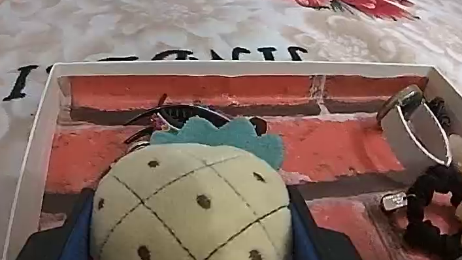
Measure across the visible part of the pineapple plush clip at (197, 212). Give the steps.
Actual size ≈ 5.3 cm
Edge pixels: (93, 212), (289, 212)
Size in pixels = 289 - 93 = 196 px
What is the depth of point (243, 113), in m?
0.300
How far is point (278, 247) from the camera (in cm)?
9.5
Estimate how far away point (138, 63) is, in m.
0.289
